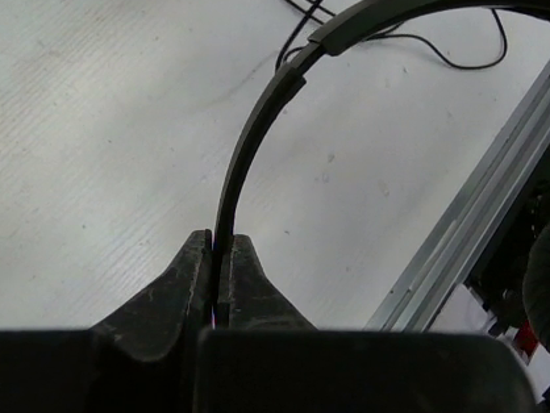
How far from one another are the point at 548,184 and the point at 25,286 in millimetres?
433

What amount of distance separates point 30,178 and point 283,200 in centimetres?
16.1

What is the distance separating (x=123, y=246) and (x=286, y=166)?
123mm

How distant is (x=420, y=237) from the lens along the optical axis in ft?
1.360

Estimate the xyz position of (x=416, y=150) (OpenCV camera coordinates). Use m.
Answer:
(0.111, -0.044, 0.413)

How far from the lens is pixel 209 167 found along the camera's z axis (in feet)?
1.079

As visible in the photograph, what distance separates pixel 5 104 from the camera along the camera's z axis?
0.271 metres

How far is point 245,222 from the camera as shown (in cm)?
34.1

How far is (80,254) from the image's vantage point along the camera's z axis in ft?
0.953

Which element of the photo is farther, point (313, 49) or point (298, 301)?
point (298, 301)

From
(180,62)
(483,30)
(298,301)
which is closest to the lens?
(180,62)

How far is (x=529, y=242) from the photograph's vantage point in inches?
18.27

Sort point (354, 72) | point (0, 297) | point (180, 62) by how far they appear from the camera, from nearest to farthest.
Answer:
1. point (0, 297)
2. point (180, 62)
3. point (354, 72)

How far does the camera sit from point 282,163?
1.164 feet

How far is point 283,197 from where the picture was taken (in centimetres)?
35.5

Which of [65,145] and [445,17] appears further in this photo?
[445,17]

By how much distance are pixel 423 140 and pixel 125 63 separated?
0.239 metres

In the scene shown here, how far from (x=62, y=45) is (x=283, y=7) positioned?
15.3 cm

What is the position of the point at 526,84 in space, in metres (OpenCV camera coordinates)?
(0.229, -0.111, 0.478)

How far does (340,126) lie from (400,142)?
58 millimetres

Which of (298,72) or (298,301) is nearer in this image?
(298,72)

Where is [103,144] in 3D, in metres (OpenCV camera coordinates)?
(-0.101, -0.037, 0.297)

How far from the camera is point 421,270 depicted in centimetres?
41.5
